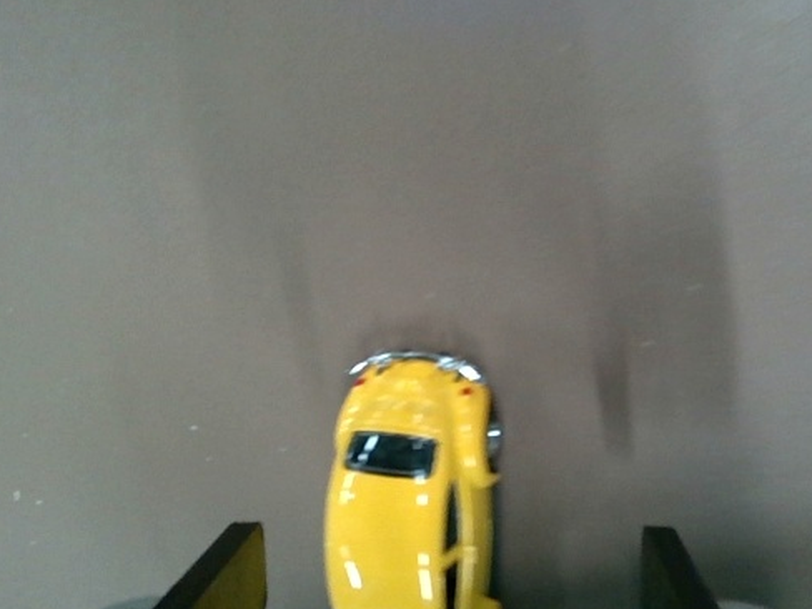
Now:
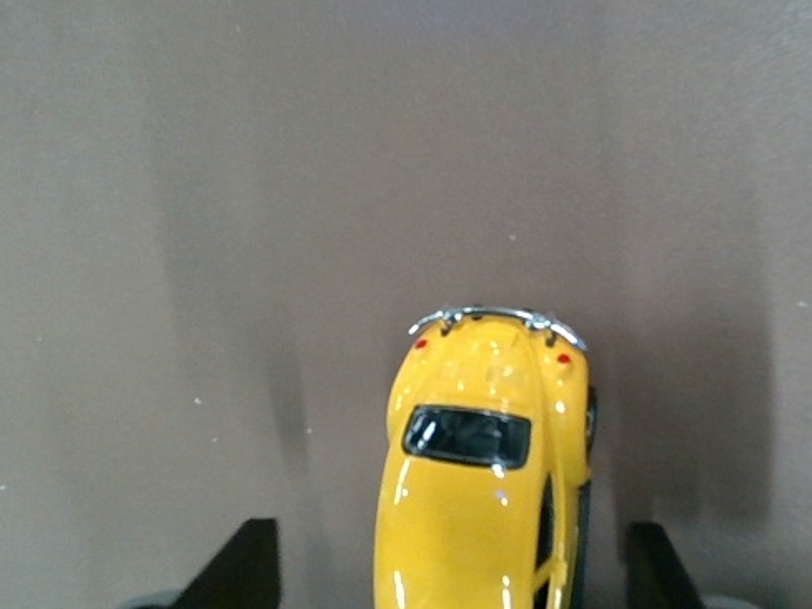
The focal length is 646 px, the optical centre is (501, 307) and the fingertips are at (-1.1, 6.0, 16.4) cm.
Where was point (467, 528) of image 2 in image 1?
[394, 525]
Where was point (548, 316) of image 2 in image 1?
[456, 358]
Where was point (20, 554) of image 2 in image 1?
[56, 557]
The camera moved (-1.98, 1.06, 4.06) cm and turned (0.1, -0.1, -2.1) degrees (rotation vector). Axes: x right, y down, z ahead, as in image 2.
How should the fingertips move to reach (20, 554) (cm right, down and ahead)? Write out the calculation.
Same point in image 1: (56, 557)
Lens distortion: small
With the camera's turn undone = (56, 557) rotated by (-0.1, 0.1, 2.1) degrees = (48, 542)
Shift in x = 48 - 20 = 28 px
Pixels from centre = 48 - 501 = -453 px
Depth = (focal length * move right - pixels from centre * move ahead) / shift = (646 * (-1.98) - (-453) * 4.06) / 28 = (-1279.08 - (-1839.18)) / 28 = 560.1 / 28 = 20.0 cm
Right of the camera: about -15.1 cm
Down from the camera: about 7.8 cm
Offset = (right, down, depth) - fingertips = (-15.1, 7.8, 20.0) - (-1.1, 6.0, 16.4) = (-14.0, 1.8, 3.6) cm
Between the fingers? no
